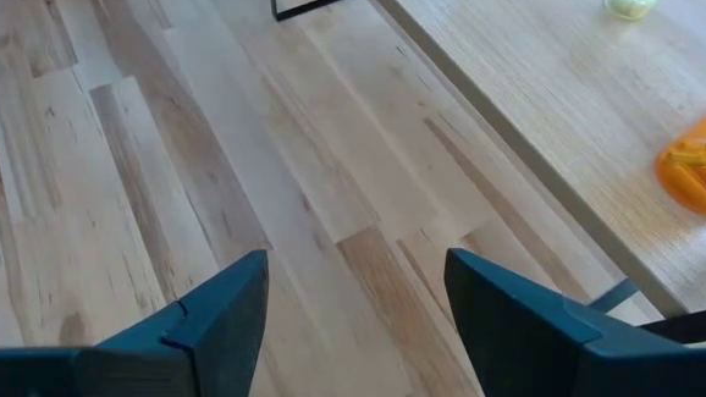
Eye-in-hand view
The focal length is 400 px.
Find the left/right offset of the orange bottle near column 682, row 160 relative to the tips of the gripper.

Right 14.5 cm.

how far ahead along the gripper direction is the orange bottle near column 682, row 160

7.1 cm.

